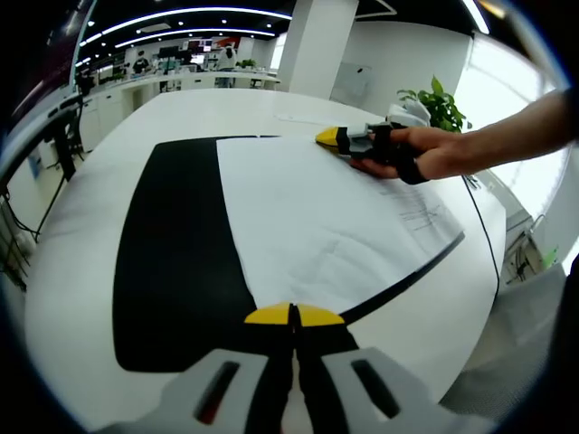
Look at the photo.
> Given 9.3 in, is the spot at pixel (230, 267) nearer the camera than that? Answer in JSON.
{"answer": true}
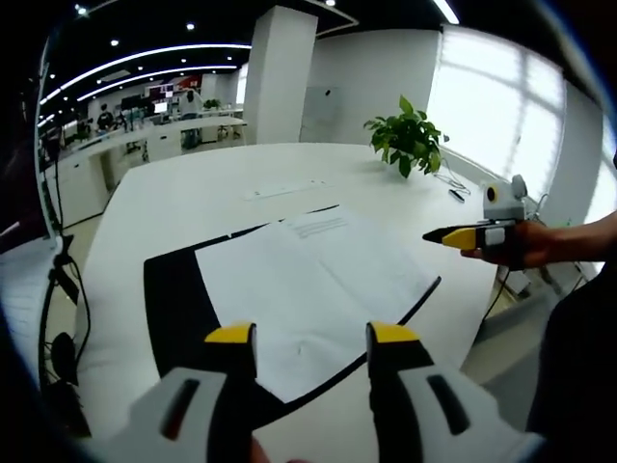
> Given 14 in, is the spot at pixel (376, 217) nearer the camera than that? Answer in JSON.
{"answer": false}
